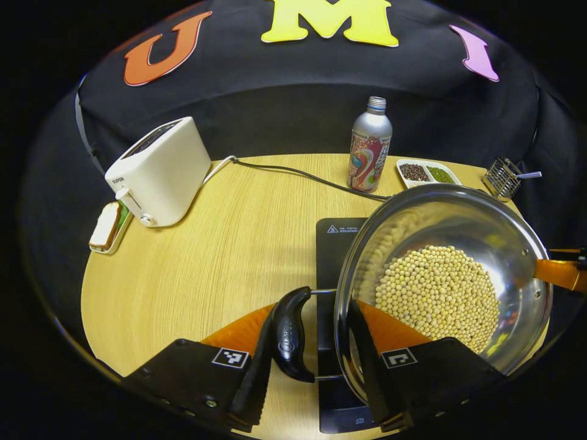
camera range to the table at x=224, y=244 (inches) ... 11.2
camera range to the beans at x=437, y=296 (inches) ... 5.3
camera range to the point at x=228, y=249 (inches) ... 11.0
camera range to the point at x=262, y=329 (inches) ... 3.7
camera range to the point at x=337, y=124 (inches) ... 17.1
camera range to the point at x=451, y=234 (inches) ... 6.3
